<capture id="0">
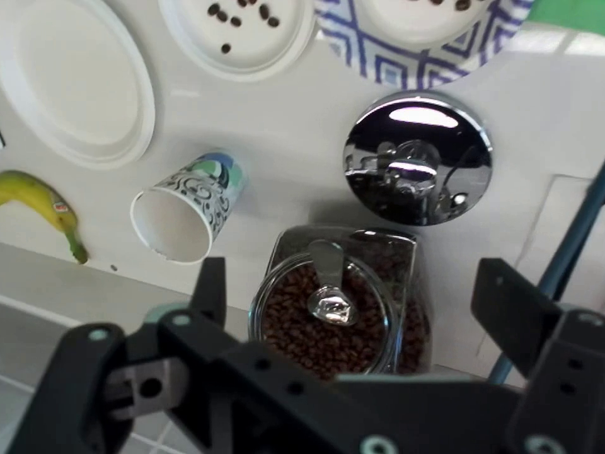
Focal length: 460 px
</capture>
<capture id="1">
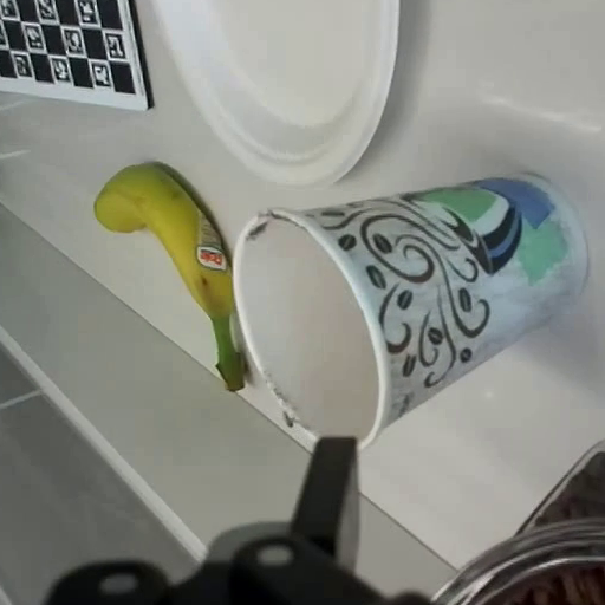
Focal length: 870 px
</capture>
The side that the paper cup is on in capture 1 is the right.
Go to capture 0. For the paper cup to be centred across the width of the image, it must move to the right.
